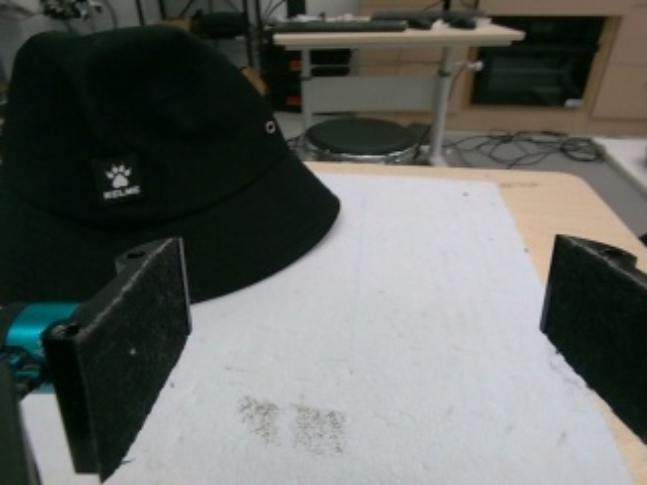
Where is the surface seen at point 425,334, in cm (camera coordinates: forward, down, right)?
(25.3, 5.3, 5.9)

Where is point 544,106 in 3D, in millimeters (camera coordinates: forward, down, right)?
(2566, -797, 1292)

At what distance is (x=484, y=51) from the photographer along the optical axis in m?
2.468

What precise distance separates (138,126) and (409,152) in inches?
39.13

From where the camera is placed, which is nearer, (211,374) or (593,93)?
(211,374)

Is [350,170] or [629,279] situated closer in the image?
[629,279]

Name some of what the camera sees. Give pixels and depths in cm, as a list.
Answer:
- hat [134, 152]: 29.5 cm

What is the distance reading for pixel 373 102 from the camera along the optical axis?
1.942 metres

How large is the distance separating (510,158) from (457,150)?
27.3 cm

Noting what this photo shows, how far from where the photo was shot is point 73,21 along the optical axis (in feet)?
9.819

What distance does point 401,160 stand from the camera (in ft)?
3.934

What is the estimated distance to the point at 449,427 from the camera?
0.201 metres

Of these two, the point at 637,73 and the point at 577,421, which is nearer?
the point at 577,421

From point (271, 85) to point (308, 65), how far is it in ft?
3.653

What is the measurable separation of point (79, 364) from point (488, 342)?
0.746 ft

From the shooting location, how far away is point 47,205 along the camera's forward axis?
11.51 inches

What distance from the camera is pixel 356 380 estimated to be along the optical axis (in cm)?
22.4

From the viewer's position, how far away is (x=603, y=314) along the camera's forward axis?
0.084 m
